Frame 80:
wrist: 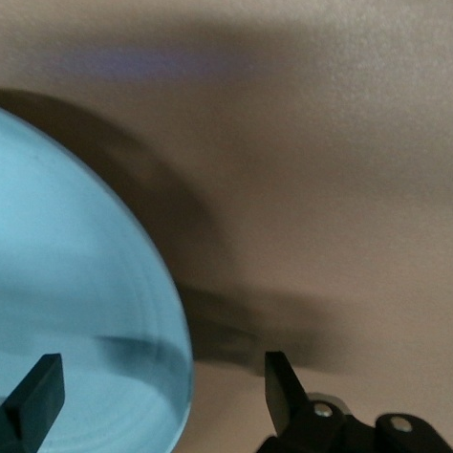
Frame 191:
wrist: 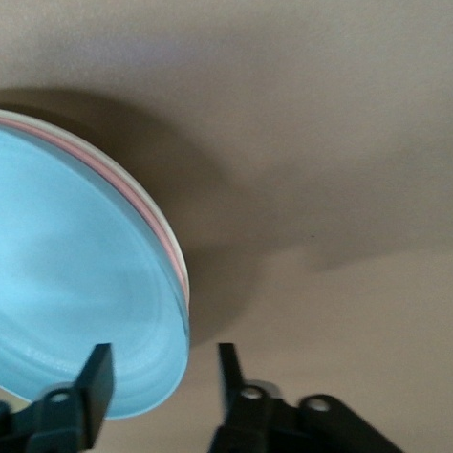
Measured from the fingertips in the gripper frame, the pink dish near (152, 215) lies 0.00 metres left, 0.06 metres up and 0.00 metres back.
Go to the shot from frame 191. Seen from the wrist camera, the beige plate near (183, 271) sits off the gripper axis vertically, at 0.04 metres up.
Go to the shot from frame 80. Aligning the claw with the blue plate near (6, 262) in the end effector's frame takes 0.06 metres left and 0.05 metres up.
